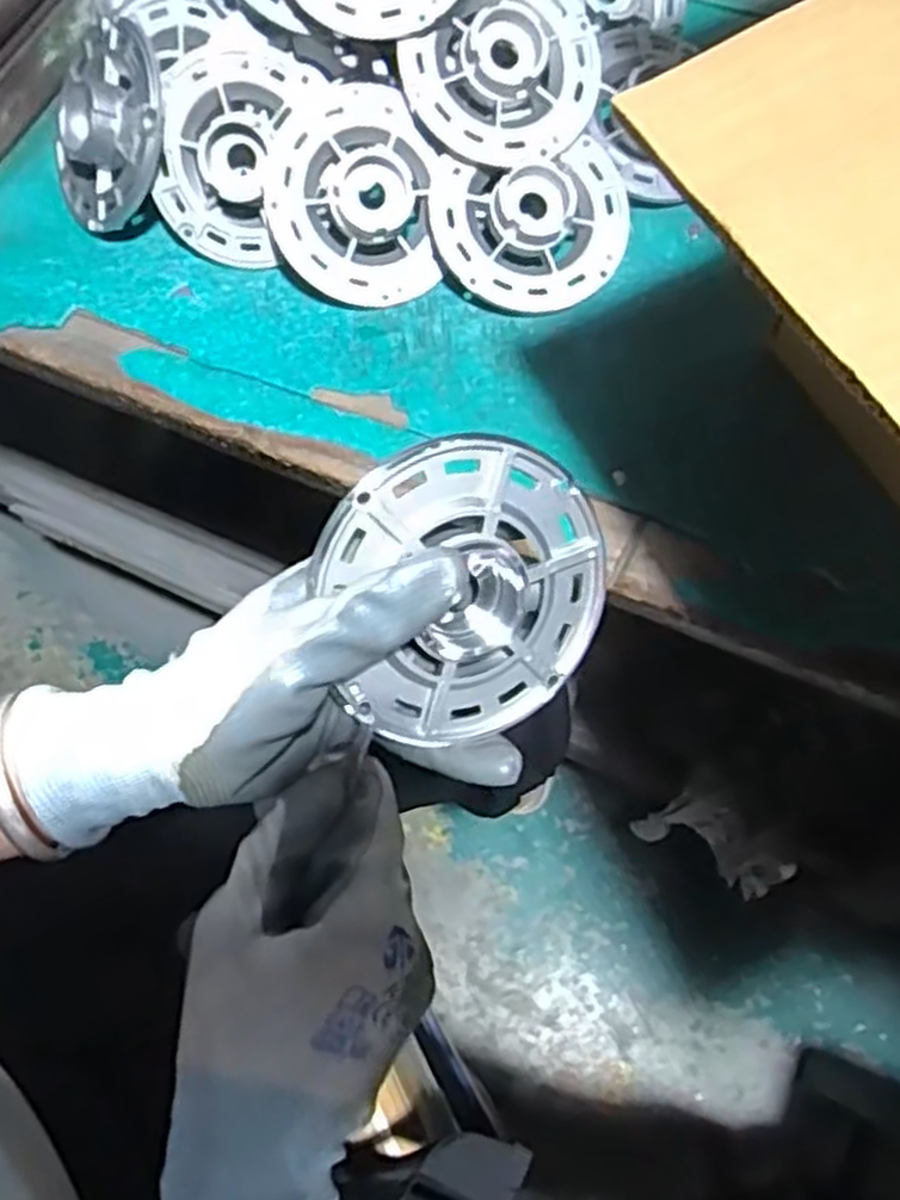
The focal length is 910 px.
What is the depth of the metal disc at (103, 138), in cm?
51.6
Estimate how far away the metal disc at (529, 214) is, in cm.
50.1
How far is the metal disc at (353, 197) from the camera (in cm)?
49.3
